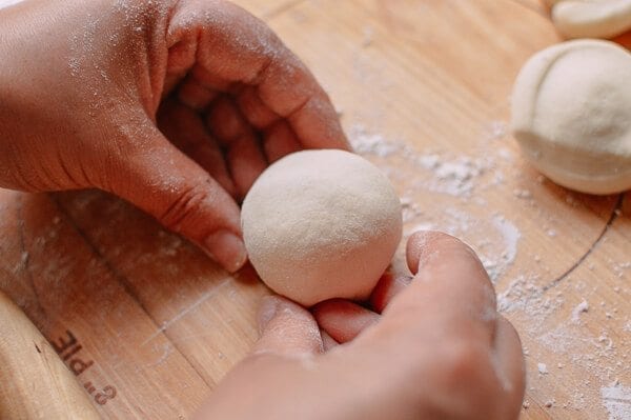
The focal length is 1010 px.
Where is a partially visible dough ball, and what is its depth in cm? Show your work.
Location: (321, 225)
Edge pixels: (243, 236), (399, 215)
Size in the image = √((399 − 243)² + (236 − 215)²) = 157 px
Actual size ≈ 5.5 cm
Distance = focal length × actual size ÷ size in the image = 1010 × 5.5 ÷ 157 = 35.4 cm
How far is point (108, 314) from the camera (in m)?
0.372
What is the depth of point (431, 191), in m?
0.399
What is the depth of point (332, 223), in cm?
34.6
